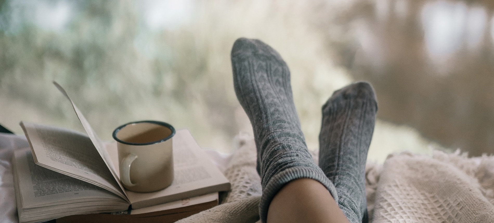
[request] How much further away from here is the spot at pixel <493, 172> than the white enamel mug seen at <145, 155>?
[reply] 10 cm
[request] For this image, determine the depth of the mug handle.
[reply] 57 cm
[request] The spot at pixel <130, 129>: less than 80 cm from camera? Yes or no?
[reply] yes
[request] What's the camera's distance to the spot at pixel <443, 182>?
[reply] 63 cm
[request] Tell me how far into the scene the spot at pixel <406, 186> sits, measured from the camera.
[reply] 65 cm
